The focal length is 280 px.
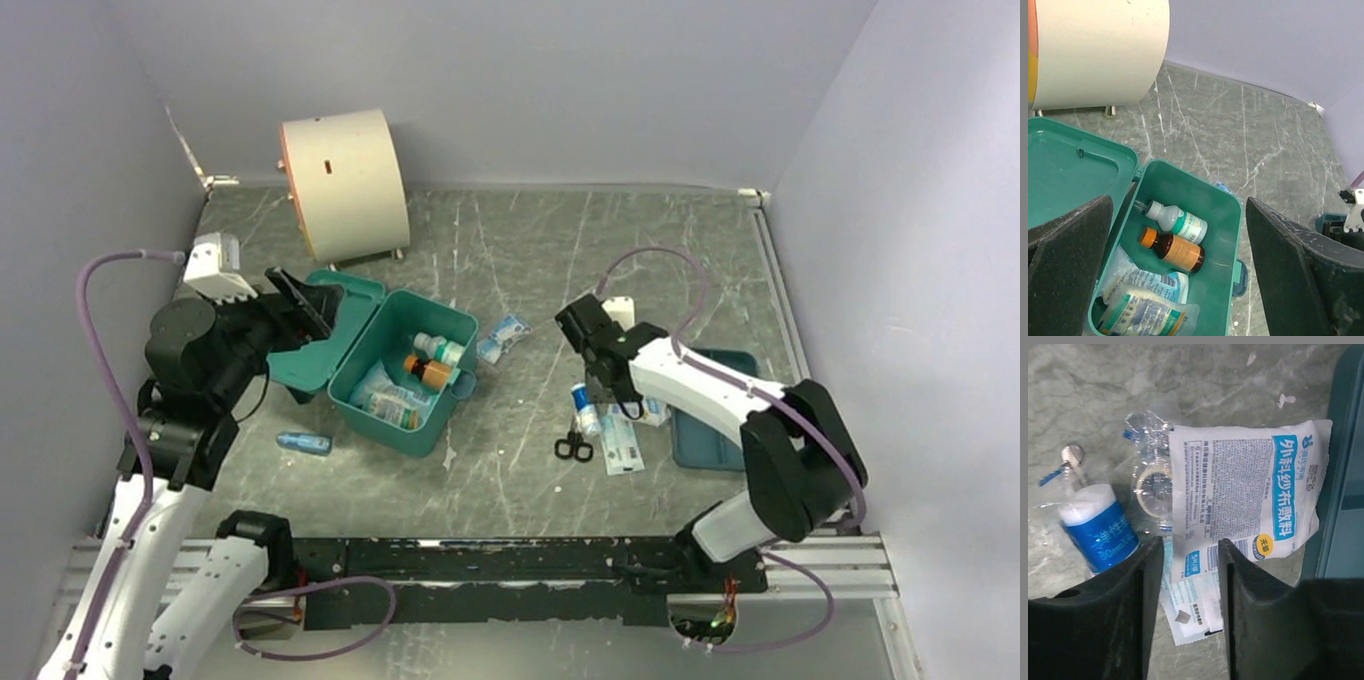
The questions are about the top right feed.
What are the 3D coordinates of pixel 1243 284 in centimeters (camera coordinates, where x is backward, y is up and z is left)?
(-36.8, -15.7, -6.4)

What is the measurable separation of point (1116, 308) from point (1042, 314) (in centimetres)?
27.4

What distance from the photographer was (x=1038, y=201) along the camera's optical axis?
315 millimetres

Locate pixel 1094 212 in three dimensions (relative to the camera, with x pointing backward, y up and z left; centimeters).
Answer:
(-12.1, -2.0, 4.6)

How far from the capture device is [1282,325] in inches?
3.45

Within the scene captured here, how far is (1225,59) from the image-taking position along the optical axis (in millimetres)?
728

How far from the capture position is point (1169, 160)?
53.7cm

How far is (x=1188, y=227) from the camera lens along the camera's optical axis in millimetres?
436

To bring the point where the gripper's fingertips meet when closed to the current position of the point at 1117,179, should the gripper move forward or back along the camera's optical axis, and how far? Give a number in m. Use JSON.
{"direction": "forward", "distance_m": 0.199}

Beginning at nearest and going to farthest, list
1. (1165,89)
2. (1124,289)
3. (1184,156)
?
(1124,289), (1184,156), (1165,89)

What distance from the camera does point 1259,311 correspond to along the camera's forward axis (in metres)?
0.482

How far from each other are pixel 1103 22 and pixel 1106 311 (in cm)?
34.4

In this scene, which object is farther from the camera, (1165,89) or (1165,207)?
(1165,89)

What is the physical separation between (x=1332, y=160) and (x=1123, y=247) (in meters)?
0.697

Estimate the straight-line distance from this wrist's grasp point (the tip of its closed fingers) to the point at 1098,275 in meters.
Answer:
0.180

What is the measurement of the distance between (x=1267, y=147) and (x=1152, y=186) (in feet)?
1.281

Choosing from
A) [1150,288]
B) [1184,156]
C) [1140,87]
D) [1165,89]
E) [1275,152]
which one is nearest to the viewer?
[1150,288]

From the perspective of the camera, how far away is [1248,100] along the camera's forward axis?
76.8 centimetres

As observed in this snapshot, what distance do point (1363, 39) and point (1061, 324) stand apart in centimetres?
89.6

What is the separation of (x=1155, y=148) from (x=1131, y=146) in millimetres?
49

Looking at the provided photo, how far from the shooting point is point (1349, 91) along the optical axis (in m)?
0.915

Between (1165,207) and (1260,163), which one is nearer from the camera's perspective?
(1165,207)

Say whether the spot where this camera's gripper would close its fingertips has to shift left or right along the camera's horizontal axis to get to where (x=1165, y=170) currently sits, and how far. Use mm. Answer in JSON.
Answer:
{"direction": "left", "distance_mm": 41}

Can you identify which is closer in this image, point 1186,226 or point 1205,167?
point 1186,226

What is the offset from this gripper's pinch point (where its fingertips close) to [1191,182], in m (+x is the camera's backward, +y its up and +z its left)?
(-0.247, -0.001, 0.003)

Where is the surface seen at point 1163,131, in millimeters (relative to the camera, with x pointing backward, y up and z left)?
(-563, 74, 67)

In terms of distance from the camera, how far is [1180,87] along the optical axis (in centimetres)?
65.2
